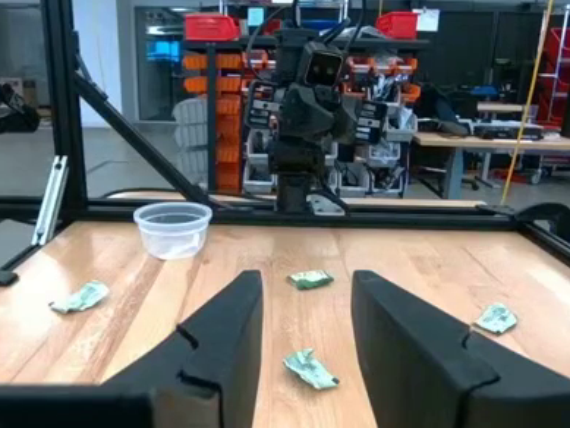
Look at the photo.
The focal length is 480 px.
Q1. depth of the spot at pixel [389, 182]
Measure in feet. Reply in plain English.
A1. Roughly 8.1 ft from the viewpoint.

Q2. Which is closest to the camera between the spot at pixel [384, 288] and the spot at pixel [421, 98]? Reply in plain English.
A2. The closer one is the spot at pixel [384, 288].

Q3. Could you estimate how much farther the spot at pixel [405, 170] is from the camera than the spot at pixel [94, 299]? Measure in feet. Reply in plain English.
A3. 6.4 ft more distance.

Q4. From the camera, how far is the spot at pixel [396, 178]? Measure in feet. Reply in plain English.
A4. The spot at pixel [396, 178] sits about 8.0 ft away.

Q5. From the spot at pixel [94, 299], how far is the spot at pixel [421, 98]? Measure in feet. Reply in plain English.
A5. It comes to 8.0 ft.

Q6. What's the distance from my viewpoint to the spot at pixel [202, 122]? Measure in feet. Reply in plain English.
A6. 9.0 ft or so.

